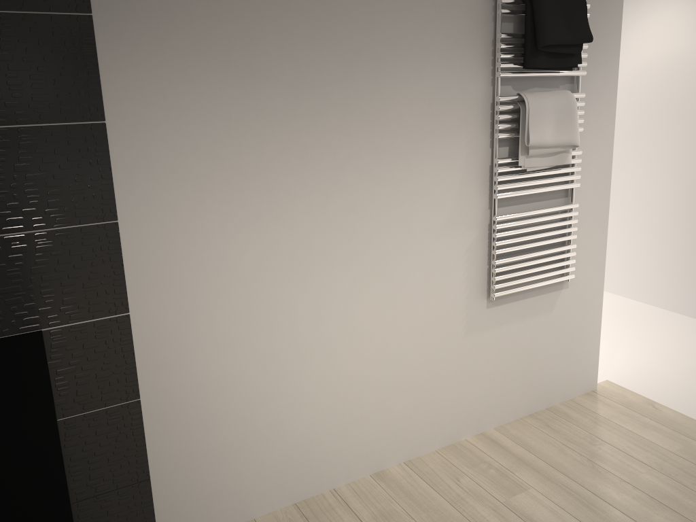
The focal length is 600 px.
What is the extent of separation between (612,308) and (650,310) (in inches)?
9.6

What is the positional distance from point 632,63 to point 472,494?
3089 millimetres

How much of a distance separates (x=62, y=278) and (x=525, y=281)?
1.76 meters

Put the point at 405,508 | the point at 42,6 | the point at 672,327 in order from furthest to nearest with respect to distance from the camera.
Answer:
the point at 672,327 → the point at 405,508 → the point at 42,6

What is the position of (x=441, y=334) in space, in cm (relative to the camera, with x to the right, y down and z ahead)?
(37, 37, 242)

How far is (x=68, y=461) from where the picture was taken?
179 centimetres

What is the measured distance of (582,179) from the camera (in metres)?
2.65

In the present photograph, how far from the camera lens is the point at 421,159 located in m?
2.21

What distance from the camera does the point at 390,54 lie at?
206 centimetres

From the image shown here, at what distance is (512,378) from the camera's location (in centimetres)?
267

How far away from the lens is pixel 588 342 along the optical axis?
114 inches

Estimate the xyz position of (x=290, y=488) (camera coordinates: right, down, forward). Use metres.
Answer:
(-0.21, 0.90, 2.20)

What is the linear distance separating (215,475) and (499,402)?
4.19 ft

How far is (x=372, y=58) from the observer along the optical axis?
2032 mm

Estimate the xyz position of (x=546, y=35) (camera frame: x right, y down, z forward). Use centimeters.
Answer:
(72, -75, 220)

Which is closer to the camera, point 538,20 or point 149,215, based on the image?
point 149,215

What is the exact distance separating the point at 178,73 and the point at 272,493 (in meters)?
1.47

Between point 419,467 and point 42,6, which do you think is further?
point 419,467

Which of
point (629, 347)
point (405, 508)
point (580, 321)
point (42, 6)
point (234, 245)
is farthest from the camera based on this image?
point (629, 347)

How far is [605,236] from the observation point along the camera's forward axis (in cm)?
280

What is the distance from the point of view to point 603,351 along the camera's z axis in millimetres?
3428

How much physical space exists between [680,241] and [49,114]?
12.2ft
